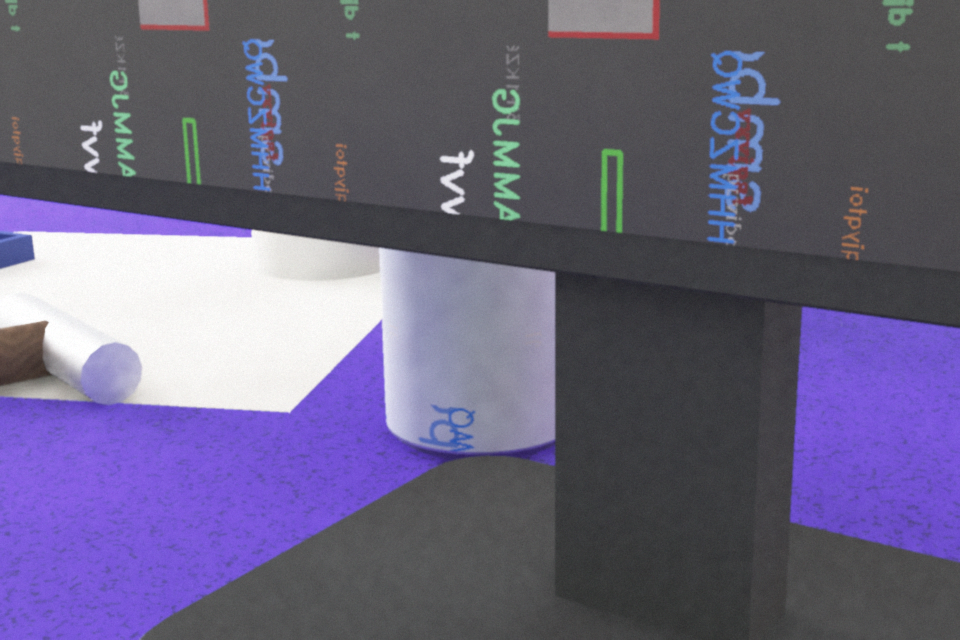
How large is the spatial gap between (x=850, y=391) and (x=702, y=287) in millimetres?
265

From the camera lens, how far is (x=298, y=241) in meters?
0.710

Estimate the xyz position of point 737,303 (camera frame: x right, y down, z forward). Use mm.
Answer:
(59, -4, 283)

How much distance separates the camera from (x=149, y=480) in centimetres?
43.9

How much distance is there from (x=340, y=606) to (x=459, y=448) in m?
0.124

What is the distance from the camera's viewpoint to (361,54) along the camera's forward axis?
314mm

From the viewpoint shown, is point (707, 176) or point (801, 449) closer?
point (707, 176)

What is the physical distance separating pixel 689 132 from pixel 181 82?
0.157 m

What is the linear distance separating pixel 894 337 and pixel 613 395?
0.326 metres

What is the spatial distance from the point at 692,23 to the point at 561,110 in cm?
3.8

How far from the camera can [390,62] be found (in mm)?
310

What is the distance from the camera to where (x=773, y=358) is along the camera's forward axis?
0.289 metres

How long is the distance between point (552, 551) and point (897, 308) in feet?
0.466

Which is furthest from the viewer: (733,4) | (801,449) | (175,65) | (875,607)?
(801,449)

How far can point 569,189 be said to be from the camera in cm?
28.9

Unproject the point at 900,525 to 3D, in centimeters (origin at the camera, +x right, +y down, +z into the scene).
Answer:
(13.4, 6.5, 39.4)

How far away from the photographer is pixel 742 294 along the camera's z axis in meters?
0.271

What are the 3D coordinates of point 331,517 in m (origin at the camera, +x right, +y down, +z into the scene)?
(-0.049, 0.065, 0.407)

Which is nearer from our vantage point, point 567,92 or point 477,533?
point 567,92

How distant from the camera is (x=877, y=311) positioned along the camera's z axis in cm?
25.5

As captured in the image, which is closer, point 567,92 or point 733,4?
point 733,4

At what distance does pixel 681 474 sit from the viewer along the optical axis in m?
0.302

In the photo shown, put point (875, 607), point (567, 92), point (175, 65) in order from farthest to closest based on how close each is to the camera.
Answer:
point (175, 65) > point (875, 607) > point (567, 92)
